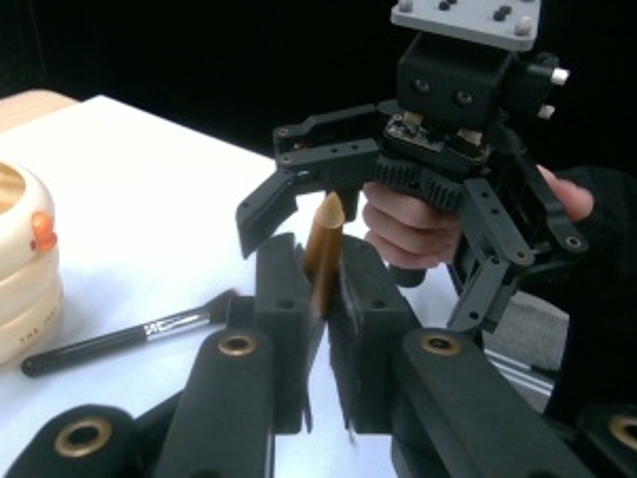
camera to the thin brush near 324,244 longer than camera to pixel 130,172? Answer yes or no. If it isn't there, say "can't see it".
No.
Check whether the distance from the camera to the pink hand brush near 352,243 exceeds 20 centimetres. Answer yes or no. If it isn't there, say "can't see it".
can't see it
